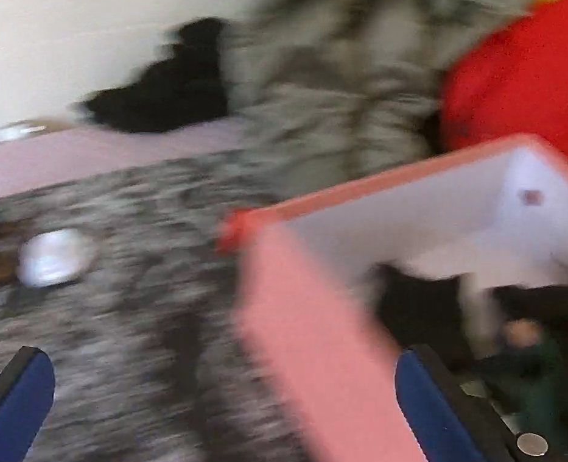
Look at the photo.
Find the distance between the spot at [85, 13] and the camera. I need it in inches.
approx. 20.2 in
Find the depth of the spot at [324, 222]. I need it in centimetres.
approx. 30.5 cm
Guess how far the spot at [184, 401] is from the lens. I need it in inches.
approx. 11.2 in
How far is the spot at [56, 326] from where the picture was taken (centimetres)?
approx. 31.4 cm
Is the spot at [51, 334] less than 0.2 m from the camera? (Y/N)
N
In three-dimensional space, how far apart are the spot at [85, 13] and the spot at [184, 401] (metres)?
approx. 0.587 m
